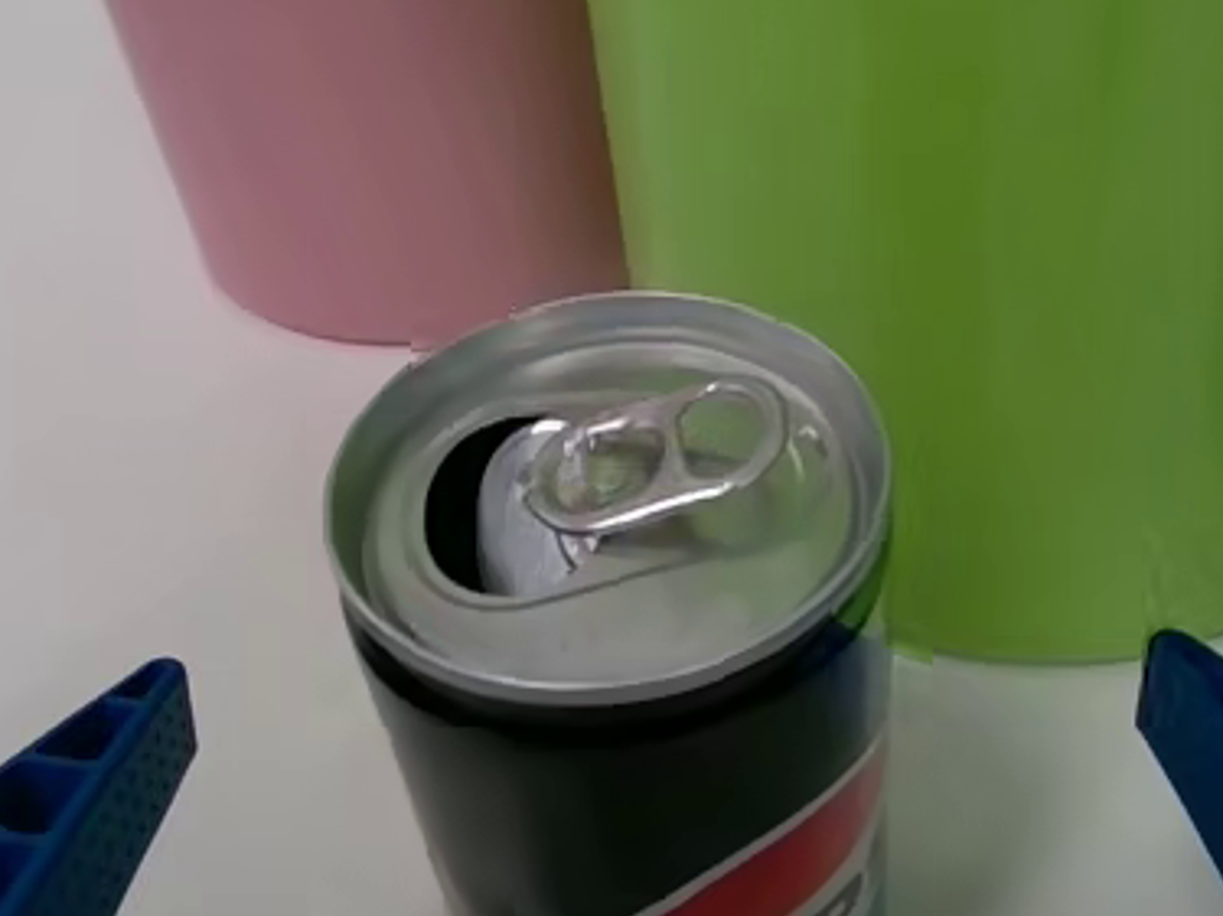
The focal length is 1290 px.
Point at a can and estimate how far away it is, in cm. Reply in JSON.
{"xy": [624, 767], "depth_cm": 10.2}
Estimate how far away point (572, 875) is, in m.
0.111
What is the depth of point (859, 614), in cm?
10.7
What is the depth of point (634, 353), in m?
0.128
